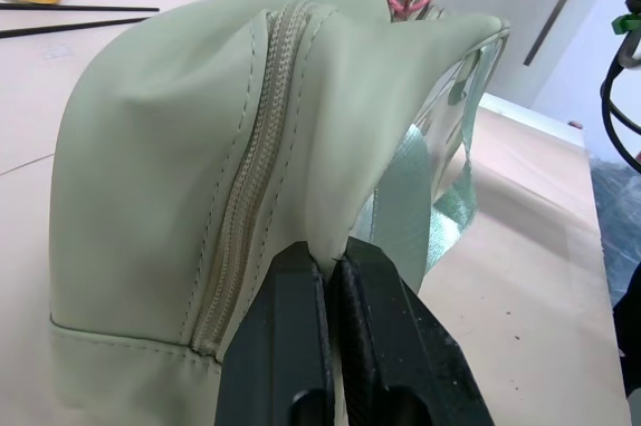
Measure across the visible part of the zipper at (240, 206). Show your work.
Actual size ≈ 8.9 cm
Endpoints: (202, 352), (294, 2)
Size in pixels = sqrt((294 - 202)^2 + (352 - 2)^2) = 362 px
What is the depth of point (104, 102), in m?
0.095
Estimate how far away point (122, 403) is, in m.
0.124
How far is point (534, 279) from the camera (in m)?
0.316
